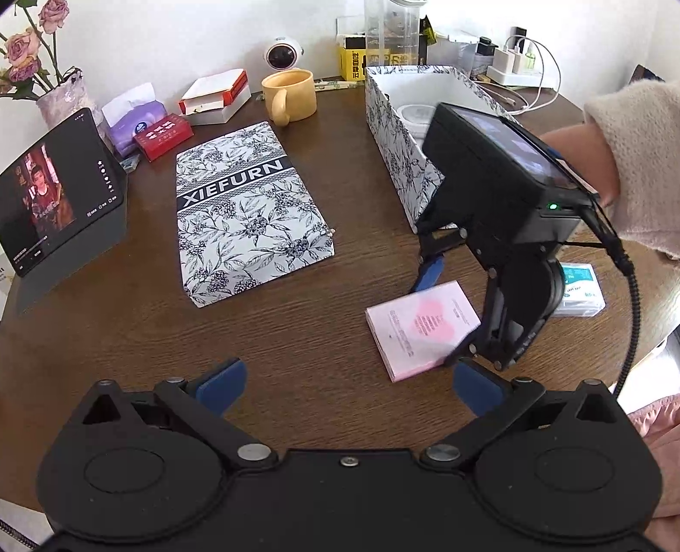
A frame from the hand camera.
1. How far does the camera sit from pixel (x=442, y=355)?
Roughly 25.5 centimetres.
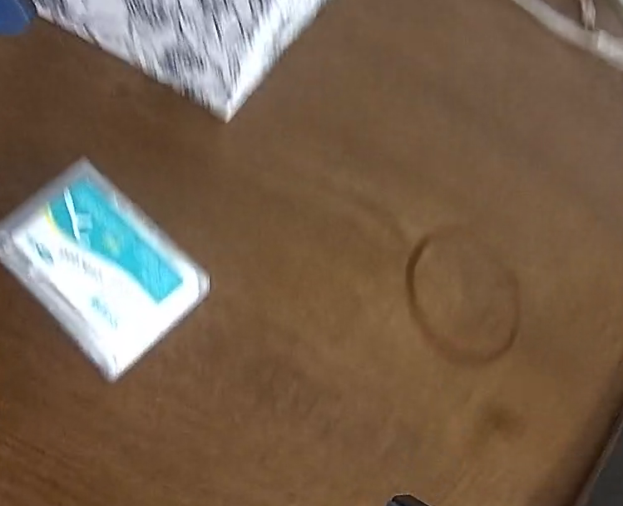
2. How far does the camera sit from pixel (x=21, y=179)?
Roughly 24.5 centimetres.
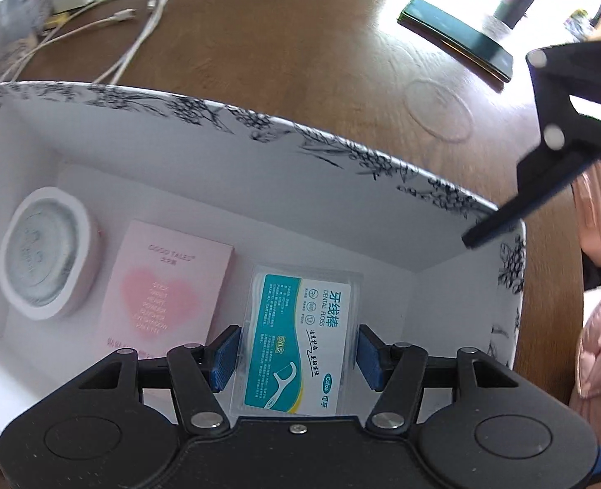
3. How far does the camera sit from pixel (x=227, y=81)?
Roughly 20.9 centimetres.
